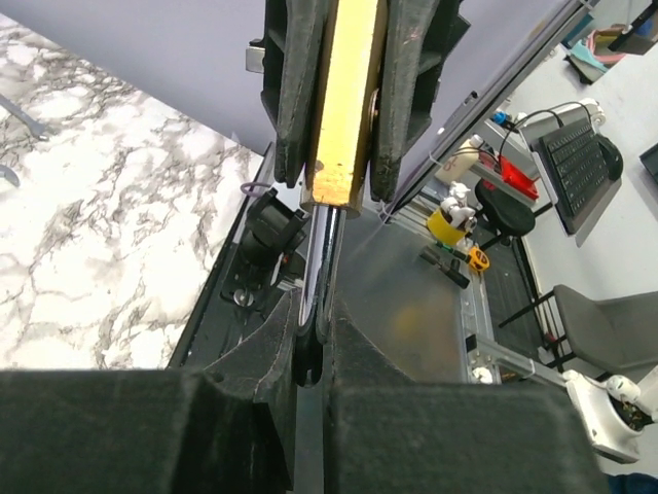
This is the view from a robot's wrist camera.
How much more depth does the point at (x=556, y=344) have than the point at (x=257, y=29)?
Approximately 1.668 metres.
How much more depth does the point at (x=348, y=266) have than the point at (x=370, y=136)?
Approximately 0.674 metres.
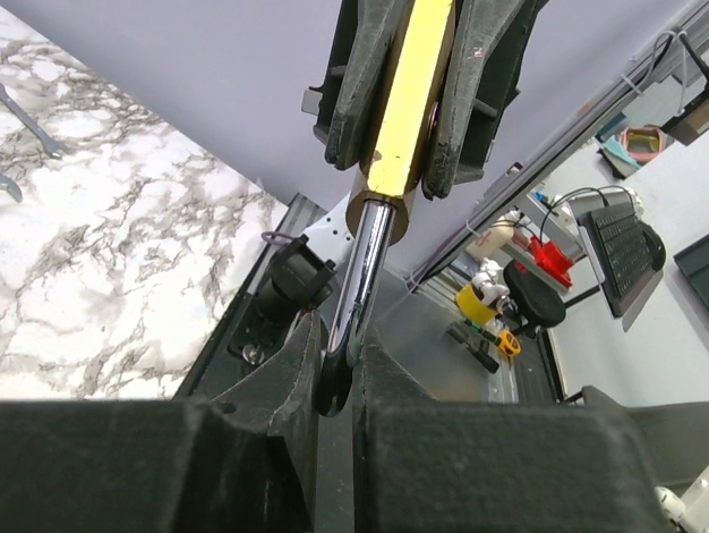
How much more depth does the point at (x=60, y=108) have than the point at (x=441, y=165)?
Approximately 0.568 metres.
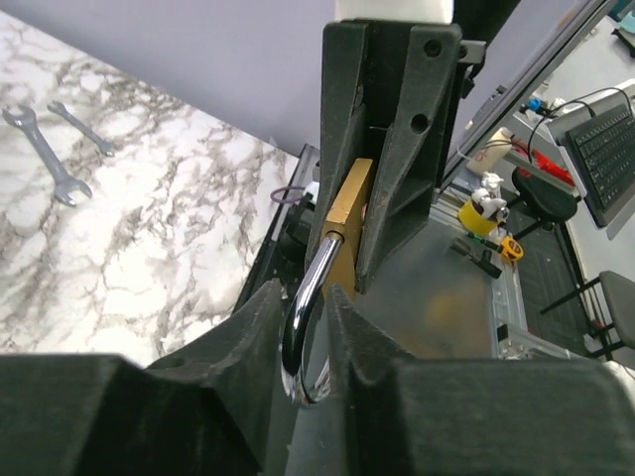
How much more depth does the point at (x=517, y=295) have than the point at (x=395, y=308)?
Approximately 0.164 metres.
